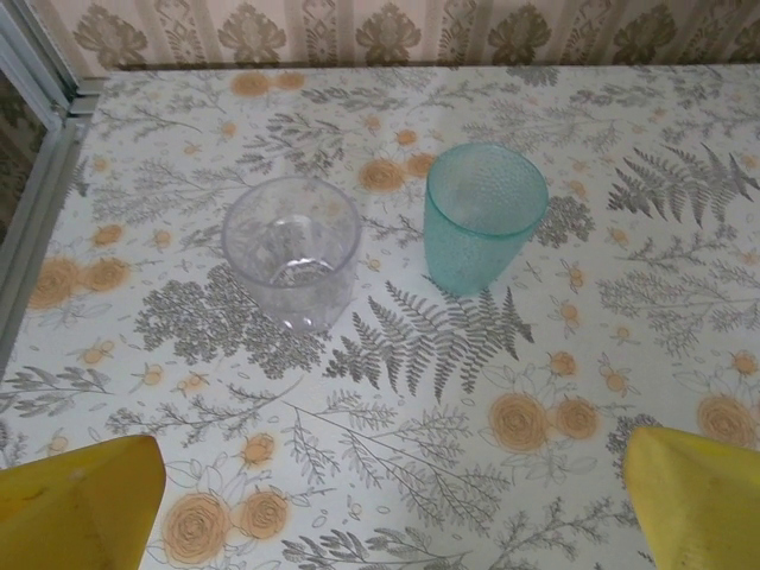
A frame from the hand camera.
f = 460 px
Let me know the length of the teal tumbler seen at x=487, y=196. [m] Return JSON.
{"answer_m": 0.106}
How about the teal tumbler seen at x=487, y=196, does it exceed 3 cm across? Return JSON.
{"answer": true}
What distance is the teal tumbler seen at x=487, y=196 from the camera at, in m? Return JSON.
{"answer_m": 0.343}
